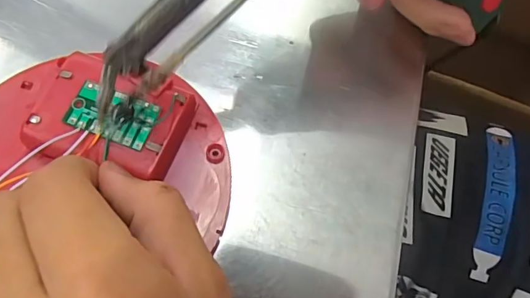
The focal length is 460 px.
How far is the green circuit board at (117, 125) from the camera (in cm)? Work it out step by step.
Edges: (72, 100), (152, 130)
True size ≈ 3.5 cm
Size in the image = √((152 - 72)² + (130 - 100)²) = 85 px
Distance = focal length × true size / size in the image = 460 × 3.5 / 85 = 18.9 cm
